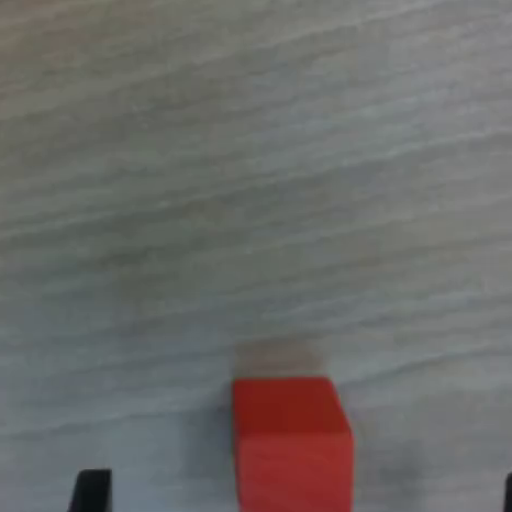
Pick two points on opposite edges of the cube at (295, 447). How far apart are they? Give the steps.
Physical size ≈ 2.5 cm
Endpoints: (237, 450), (353, 446)
Size in pixels = √((353 − 237)² + (450 − 446)²) = 116 px
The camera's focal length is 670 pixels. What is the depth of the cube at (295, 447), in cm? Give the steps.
Depth = focal length × physical size / size in pixels = 670 × 2.5 / 116 = 14.4 cm
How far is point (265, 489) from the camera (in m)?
0.151
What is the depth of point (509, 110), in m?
0.150
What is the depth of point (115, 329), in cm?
17.2
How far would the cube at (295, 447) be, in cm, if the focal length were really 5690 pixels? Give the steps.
Depth = focal length × physical size / size in pixels = 5690 × 2.5 / 116 = 122.6 cm
